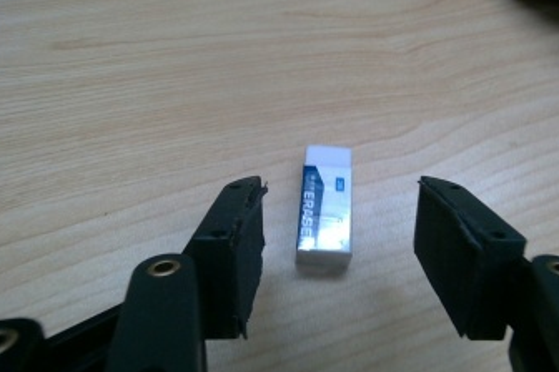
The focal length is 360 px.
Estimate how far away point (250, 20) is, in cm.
19.4
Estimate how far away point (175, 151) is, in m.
0.143
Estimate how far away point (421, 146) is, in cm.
15.1
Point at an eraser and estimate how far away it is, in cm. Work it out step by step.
Position in the image: (325, 205)
Edge pixels: (302, 205), (350, 206)
Size in pixels = sqrt((350 - 302)^2 + (206 - 205)^2) = 48 px
Actual size ≈ 1.6 cm
Depth = focal length * actual size / size in pixels = 360 * 1.6 / 48 = 12.0 cm
